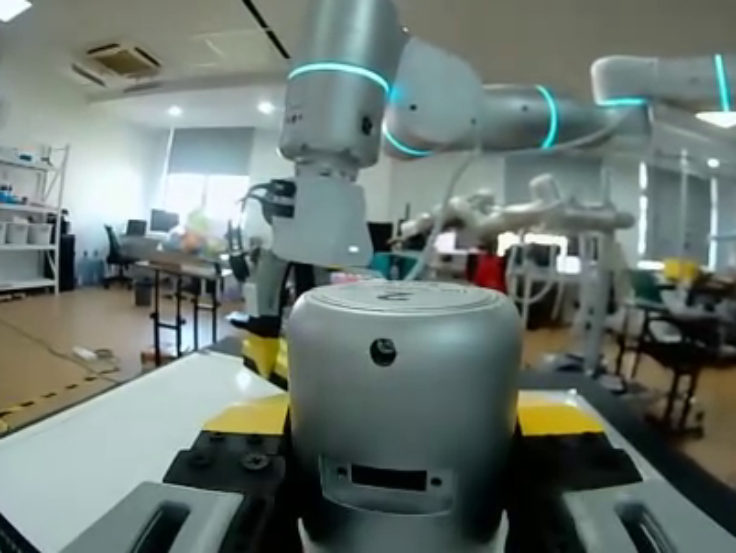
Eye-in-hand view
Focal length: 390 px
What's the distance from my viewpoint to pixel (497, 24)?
Roughly 230.9 centimeters.
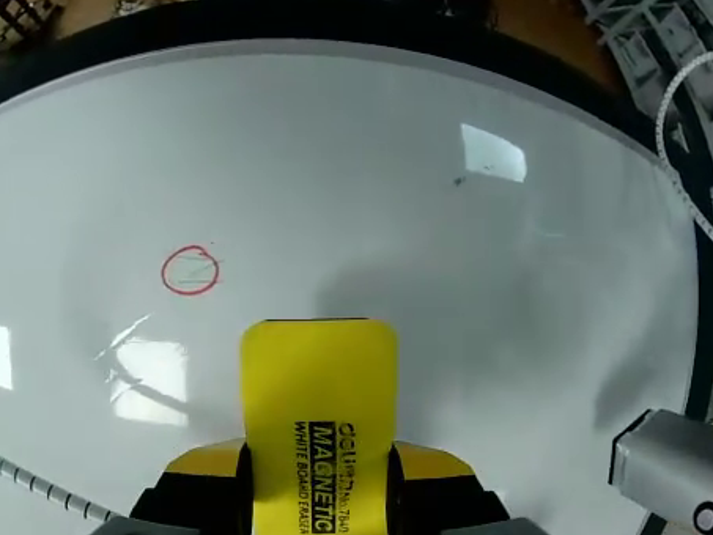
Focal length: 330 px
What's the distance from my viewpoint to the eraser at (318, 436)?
Roughly 8.8 centimeters.
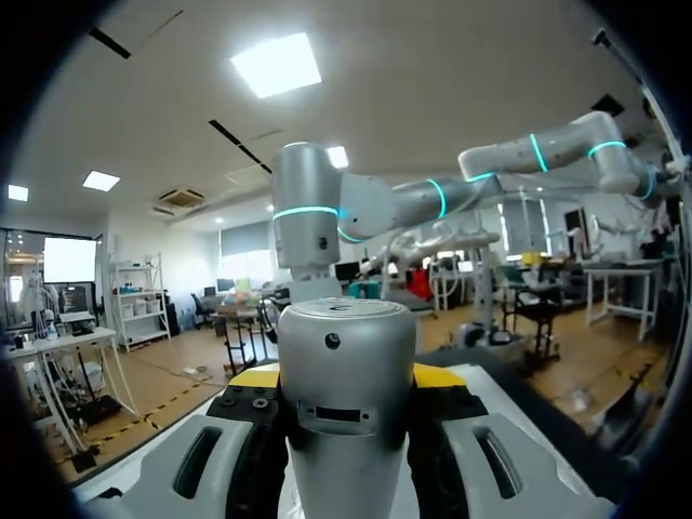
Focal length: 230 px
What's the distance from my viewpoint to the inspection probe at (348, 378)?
Roughly 6.8 centimeters.
